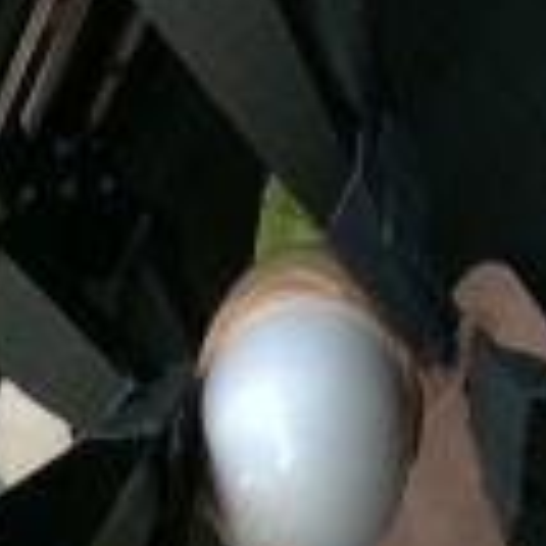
Looking at this photo, what's the depth of the surface at x=543, y=293 in centimeters? -> 31.8 centimetres
is the surface at x=528, y=150 nearer to camera compared to the surface at x=390, y=318 -> Nope
How far away from the viewer does the surface at x=528, y=436 sit in centimeters? -> 11.7 centimetres
Between the surface at x=543, y=293 and the surface at x=349, y=68, what's the distance in centimeters? -> 19.5 centimetres
Checking: how far is the surface at x=349, y=68 from my camera right now in centimeters? -> 15.1 centimetres
